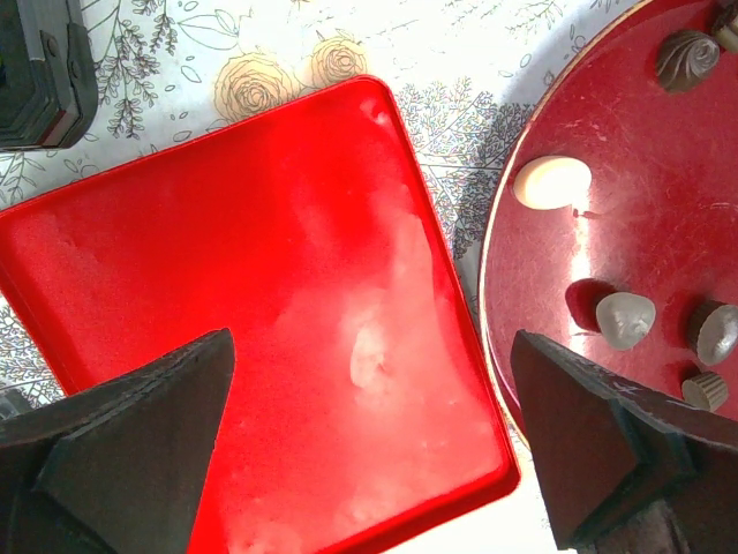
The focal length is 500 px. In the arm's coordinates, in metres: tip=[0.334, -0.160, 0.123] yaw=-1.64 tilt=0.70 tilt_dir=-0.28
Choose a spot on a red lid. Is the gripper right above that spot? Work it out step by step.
Red lid: pixel (261, 231)
Where the gripper would land: (339, 277)
Offset right in the picture ~ -0.039 m
Offset up in the picture ~ 0.024 m
Picture right, in the arm's axes = (cos(yaw), sin(yaw)) = (cos(-1.64), sin(-1.64)) = (-0.069, -0.998)
Picture up, in the arm's axes = (-sin(yaw), cos(yaw)) = (0.998, -0.069)
Move = offset right * picture right + offset up * picture up = -0.039 * (-0.069, -0.998) + 0.024 * (0.998, -0.069) = (0.027, 0.037) m
Target = tip + move = (0.334, -0.160) + (0.027, 0.037) = (0.361, -0.123) m
Length of the move = sqrt(0.027**2 + 0.037**2) = 0.046 m
Lined up (within 0.02 m)? 0.046 >= 0.02, so no
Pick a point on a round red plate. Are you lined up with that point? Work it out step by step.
Round red plate: pixel (702, 155)
Where the gripper would land: (339, 277)
Offset right in the picture ~ 0.200 m
Offset up in the picture ~ 0.064 m
Picture right, in the arm's axes = (cos(yaw), sin(yaw)) = (cos(-1.64), sin(-1.64)) = (-0.069, -0.998)
Picture up, in the arm's axes = (-sin(yaw), cos(yaw)) = (0.998, -0.069)
Move = offset right * picture right + offset up * picture up = 0.200 * (-0.069, -0.998) + 0.064 * (0.998, -0.069) = (0.050, -0.204) m
Target = tip + move = (0.334, -0.160) + (0.050, -0.204) = (0.384, -0.364) m
Length of the move = sqrt(0.050**2 + (-0.204)**2) = 0.210 m
Lined up (within 0.02 m)? 0.210 >= 0.02, so no
